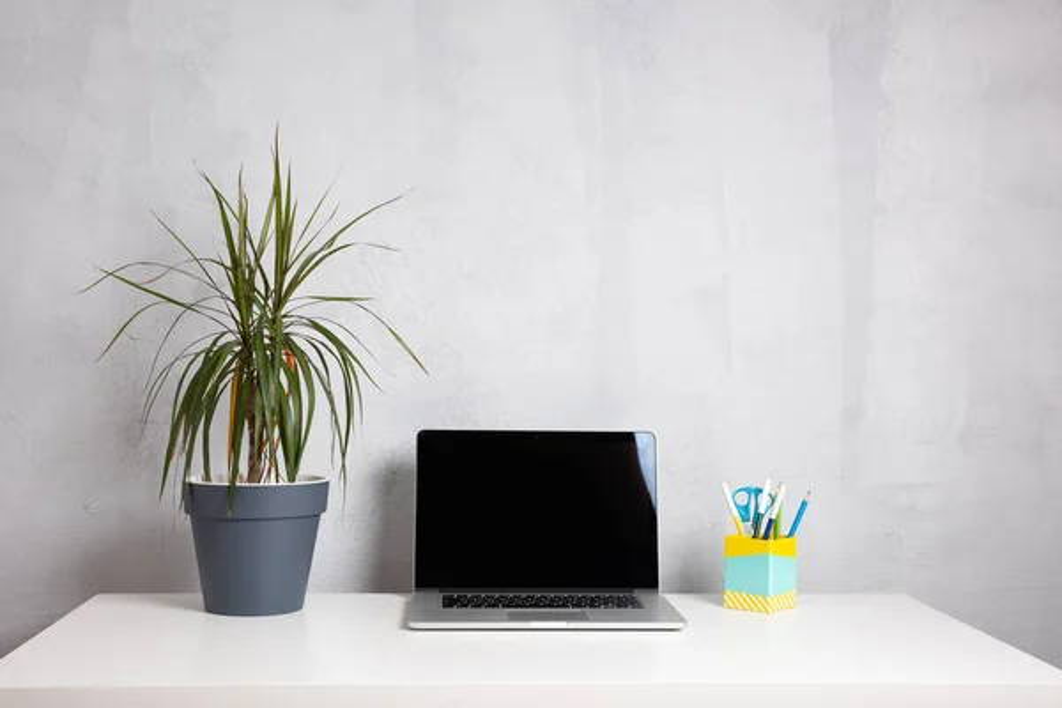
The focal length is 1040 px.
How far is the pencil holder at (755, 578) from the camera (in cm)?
160.8
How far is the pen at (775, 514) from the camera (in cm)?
163.5
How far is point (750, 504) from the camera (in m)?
1.690
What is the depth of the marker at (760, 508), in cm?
165.5
